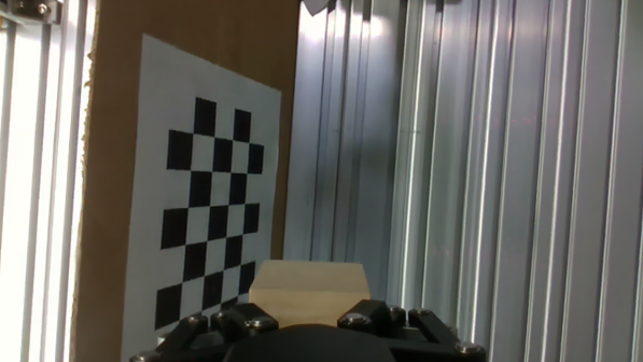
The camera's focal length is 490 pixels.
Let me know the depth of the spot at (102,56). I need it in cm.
about 29.2 cm
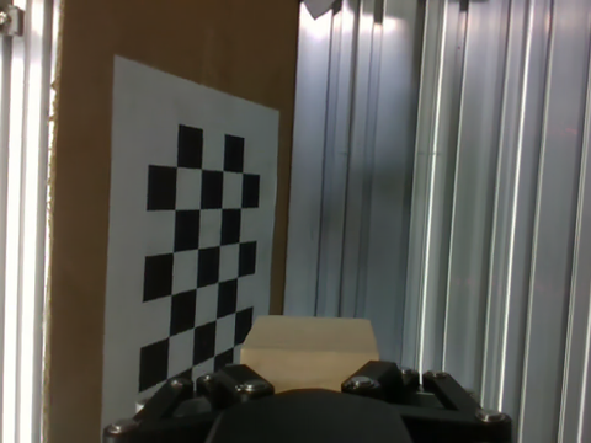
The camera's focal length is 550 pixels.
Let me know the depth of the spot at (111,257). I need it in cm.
about 33.1 cm
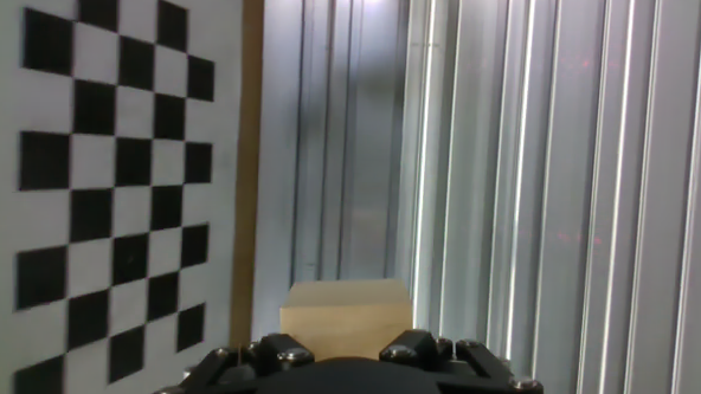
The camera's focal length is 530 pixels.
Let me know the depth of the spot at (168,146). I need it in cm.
about 35.2 cm
